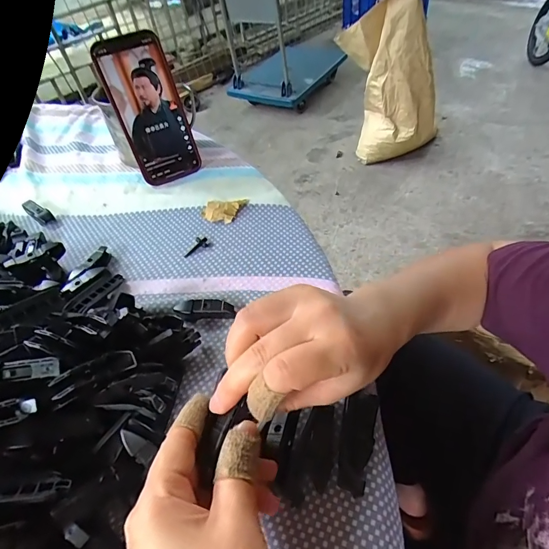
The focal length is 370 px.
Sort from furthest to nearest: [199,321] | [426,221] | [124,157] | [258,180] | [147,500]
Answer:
[426,221] > [124,157] > [258,180] > [199,321] > [147,500]

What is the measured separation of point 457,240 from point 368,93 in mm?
842

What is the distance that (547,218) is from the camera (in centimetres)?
152.2

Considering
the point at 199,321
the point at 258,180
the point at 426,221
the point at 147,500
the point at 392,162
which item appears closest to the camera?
the point at 147,500

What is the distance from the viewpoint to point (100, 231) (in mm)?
425

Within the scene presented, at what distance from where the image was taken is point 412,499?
0.668m

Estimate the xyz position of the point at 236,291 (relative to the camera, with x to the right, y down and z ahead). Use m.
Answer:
(-0.036, 0.016, 0.344)

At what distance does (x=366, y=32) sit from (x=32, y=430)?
1.835 meters

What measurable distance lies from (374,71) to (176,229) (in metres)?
1.614

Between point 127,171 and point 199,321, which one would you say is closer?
point 199,321

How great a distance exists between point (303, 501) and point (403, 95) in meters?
1.756

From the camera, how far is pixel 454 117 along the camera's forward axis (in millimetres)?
2108

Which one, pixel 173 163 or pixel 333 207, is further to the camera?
pixel 333 207

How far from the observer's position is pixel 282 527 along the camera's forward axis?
0.224m

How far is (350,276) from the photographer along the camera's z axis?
1.390 meters

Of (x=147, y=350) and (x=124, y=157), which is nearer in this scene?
(x=147, y=350)

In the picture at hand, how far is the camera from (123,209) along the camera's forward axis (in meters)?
0.445

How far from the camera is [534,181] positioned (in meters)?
1.683

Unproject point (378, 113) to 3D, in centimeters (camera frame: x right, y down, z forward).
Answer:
(50.5, -78.4, 180.4)

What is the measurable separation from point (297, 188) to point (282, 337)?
1.646 meters

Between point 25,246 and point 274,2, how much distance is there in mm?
2008

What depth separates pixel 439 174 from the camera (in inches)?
69.65

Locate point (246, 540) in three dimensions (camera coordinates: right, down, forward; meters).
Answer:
(-0.012, 0.111, 0.155)
